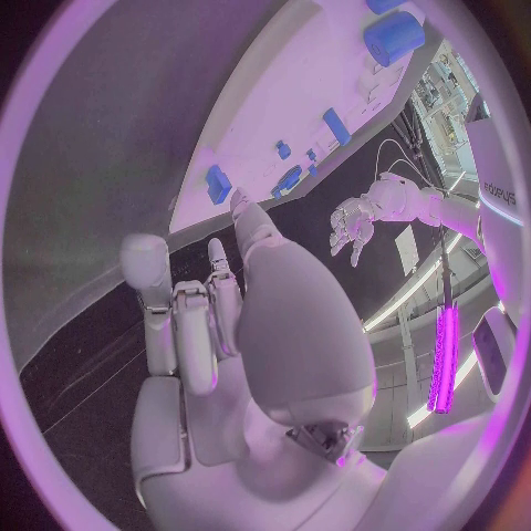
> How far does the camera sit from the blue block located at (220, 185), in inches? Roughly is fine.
5 inches.
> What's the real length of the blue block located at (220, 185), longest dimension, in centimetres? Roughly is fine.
3 centimetres.
